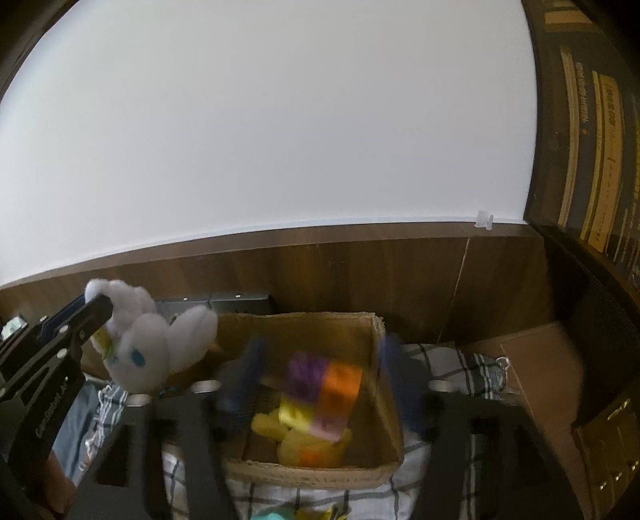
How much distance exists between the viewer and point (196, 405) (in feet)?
0.217

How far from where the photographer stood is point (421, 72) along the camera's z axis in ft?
0.609

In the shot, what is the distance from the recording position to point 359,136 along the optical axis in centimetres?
23.4

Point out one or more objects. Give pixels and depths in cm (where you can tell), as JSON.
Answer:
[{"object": "box", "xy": [376, 404]}, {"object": "dark bookshelf", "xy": [592, 120]}, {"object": "checked blanket", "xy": [452, 360], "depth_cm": 31.7}, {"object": "yellow plush toy", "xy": [304, 444], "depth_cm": 18.8}, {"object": "wooden wall panel", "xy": [360, 272], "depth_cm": 27.9}]

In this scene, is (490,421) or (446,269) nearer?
(490,421)

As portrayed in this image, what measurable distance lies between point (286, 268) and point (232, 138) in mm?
161

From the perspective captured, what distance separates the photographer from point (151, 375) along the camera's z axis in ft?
0.434

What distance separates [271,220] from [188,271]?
0.402 feet

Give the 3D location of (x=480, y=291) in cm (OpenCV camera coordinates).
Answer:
(22.2, 2.4, 29.9)

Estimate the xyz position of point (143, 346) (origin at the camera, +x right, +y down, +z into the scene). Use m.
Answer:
(-0.120, 0.048, 0.128)

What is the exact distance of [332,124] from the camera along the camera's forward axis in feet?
0.744

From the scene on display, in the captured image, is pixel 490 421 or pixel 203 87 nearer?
pixel 490 421

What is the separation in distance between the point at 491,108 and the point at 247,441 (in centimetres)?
52.1

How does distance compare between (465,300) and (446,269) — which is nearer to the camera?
(446,269)

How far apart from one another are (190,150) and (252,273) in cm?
16.8

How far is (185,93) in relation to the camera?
0.191 metres

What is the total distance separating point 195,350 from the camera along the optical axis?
14.8 centimetres

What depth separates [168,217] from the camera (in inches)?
10.95
